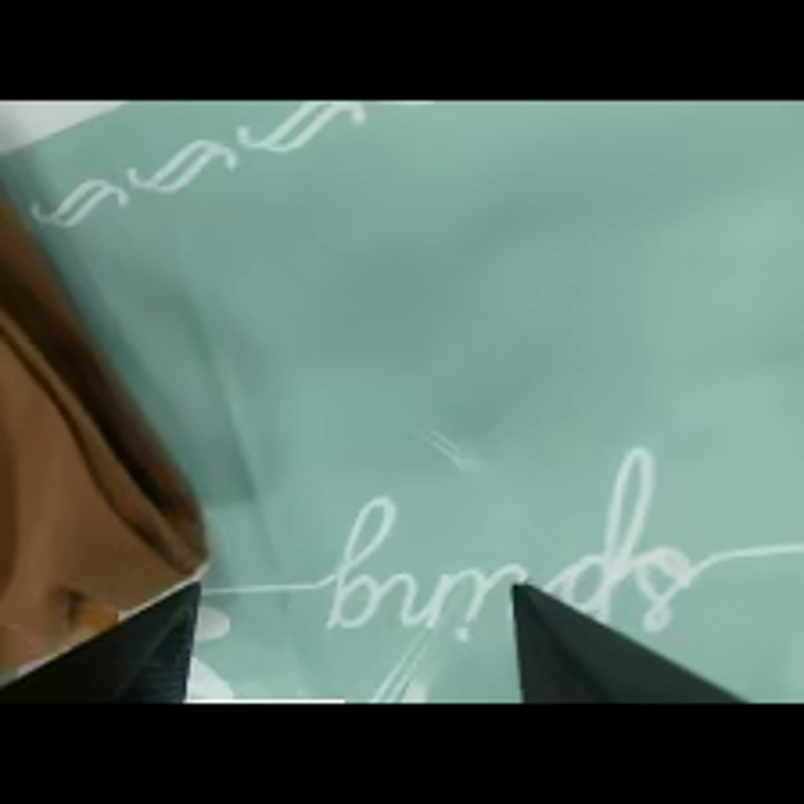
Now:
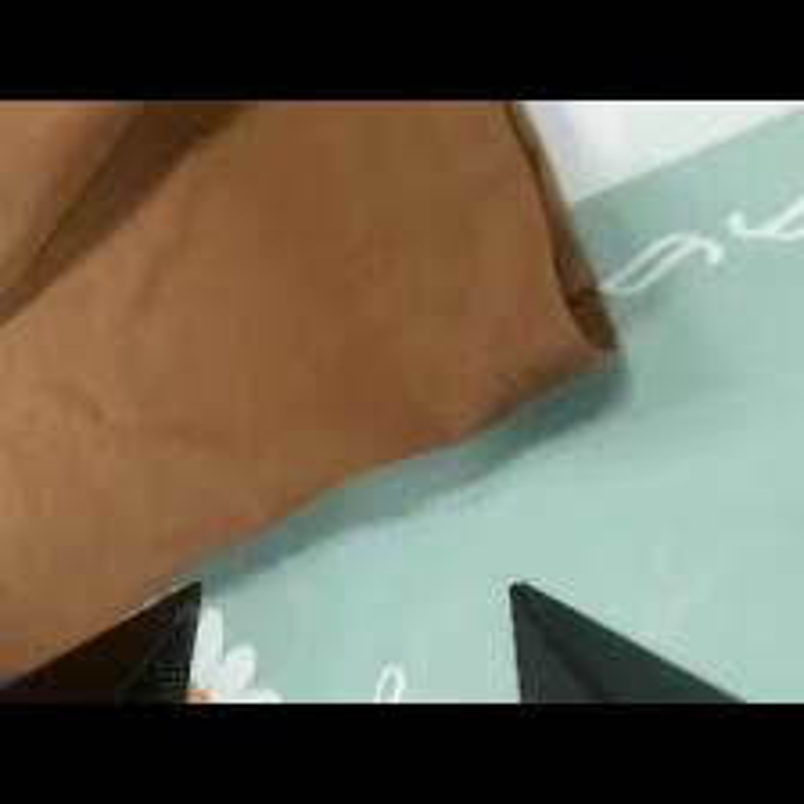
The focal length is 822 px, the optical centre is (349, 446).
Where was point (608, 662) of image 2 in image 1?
on the gripper
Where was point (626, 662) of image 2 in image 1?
on the gripper
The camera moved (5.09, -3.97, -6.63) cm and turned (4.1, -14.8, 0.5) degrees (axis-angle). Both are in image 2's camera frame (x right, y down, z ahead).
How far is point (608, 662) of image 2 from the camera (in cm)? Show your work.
In image 1: it moves with the camera, so can't triangulate
Depth by eye ≈ 14.8 cm
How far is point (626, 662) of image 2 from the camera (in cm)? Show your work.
In image 1: it moves with the camera, so can't triangulate
Depth by eye ≈ 14.8 cm
